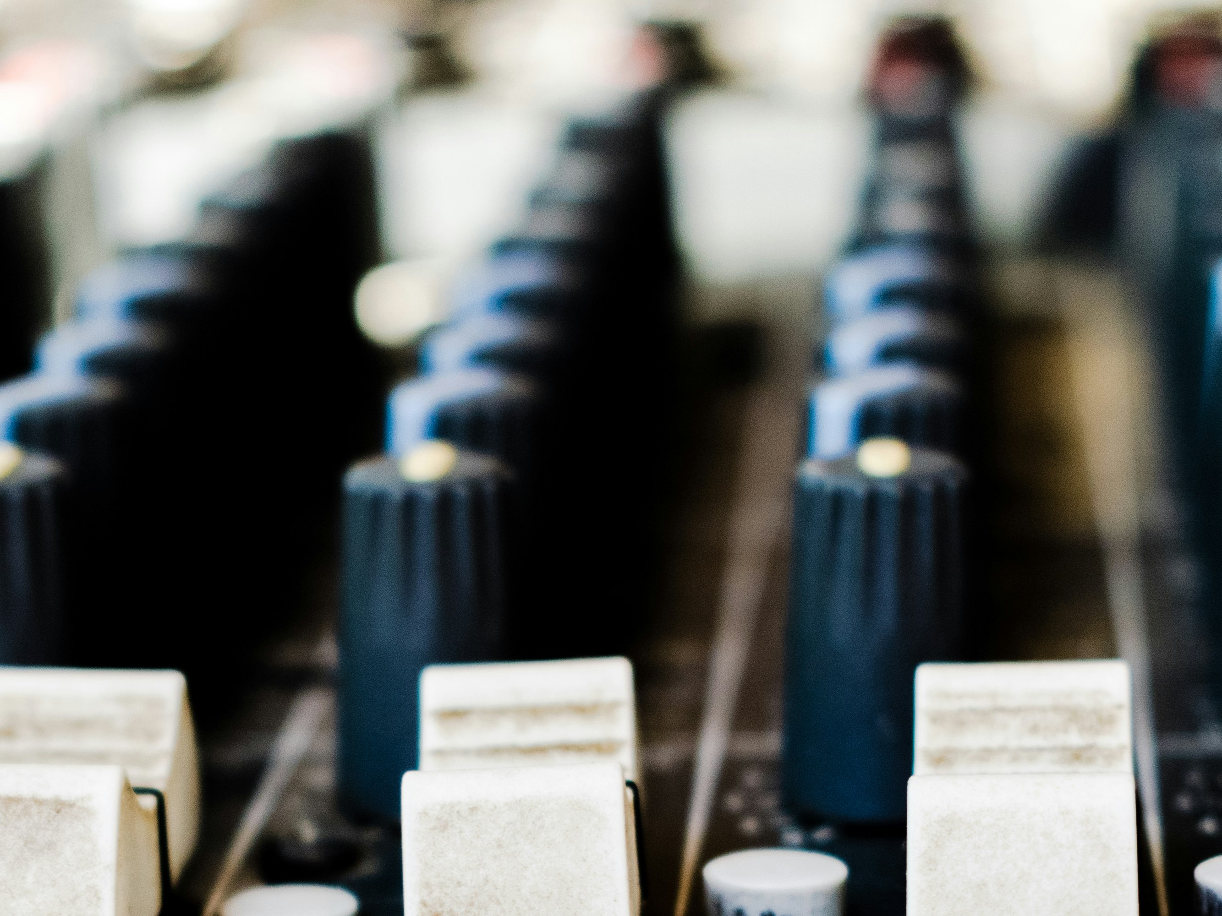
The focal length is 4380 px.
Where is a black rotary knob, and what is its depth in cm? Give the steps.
Pixel: (868, 620)
Edge pixels: (836, 819), (897, 439)
Span in the image = sqrt((897 - 836)^2 + (819 - 439)^2) = 385 px
Real span: about 2.1 cm
Depth = focal length * real span / span in the image = 4380 * 2.1 / 385 = 23.9 cm
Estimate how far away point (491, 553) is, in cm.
24.1
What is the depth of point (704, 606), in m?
0.28
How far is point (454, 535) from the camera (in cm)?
24.0
